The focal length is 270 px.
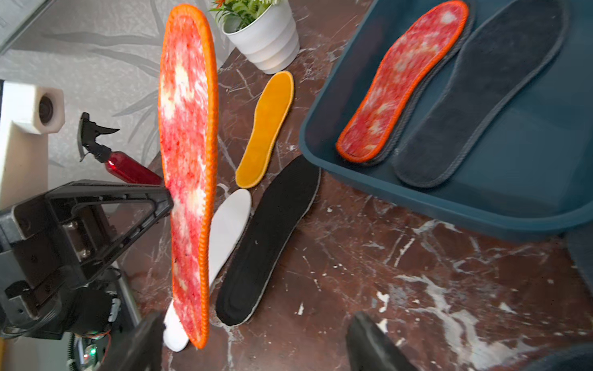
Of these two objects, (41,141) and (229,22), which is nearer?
(41,141)

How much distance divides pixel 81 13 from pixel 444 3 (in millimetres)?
669

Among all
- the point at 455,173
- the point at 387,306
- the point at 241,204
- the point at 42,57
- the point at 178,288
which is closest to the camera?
the point at 178,288

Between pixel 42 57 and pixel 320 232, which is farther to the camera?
pixel 42 57

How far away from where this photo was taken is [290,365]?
0.291 m

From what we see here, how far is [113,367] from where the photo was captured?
6.4cm

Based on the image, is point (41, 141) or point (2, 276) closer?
point (2, 276)

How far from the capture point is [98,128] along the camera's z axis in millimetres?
467

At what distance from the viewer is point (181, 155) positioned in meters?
0.176

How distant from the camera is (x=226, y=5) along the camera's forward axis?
0.447 metres

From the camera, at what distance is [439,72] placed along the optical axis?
0.361 meters

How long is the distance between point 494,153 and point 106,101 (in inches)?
28.50

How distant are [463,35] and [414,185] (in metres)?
0.194

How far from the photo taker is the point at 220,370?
320 millimetres

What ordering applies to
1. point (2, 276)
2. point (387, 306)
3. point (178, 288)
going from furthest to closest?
point (387, 306)
point (178, 288)
point (2, 276)

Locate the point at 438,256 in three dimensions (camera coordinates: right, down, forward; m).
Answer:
(0.128, 0.060, 0.282)

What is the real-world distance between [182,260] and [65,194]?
0.299 feet

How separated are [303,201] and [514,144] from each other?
0.711 ft

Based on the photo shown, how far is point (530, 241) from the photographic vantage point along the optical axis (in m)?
0.254

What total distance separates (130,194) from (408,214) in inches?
10.56

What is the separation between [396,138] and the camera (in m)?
0.346

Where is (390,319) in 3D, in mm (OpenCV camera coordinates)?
(83, 114, 275)

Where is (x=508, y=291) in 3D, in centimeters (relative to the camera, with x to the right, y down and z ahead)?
(16.5, 7.8, 25.2)
